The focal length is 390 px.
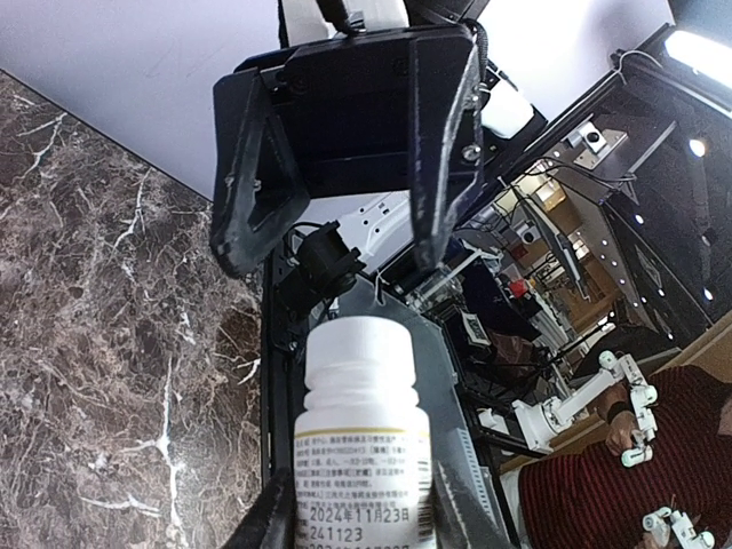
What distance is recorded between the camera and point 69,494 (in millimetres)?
217

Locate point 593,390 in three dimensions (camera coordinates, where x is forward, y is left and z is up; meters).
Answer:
(0.889, -0.633, -0.306)

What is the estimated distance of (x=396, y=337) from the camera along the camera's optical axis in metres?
0.10

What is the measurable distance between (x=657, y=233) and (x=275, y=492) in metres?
5.51

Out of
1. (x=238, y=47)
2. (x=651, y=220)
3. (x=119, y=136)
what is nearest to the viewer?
(x=238, y=47)

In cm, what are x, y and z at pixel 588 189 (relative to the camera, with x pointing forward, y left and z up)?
(60.5, -41.4, 15.5)

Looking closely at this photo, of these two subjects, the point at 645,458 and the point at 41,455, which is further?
the point at 645,458

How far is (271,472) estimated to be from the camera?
1.252 ft

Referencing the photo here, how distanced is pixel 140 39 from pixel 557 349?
4222 mm

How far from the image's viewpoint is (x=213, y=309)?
47.8cm

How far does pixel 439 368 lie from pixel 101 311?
693 mm

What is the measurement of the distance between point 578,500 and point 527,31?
3.422 feet

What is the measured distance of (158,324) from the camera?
397mm

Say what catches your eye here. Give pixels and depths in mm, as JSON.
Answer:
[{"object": "bottle", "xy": [364, 435], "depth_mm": 77}]

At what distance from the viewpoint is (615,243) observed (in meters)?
4.56

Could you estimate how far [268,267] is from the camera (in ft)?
2.04

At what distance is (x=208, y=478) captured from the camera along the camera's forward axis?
325 millimetres

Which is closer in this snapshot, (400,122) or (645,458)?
(400,122)
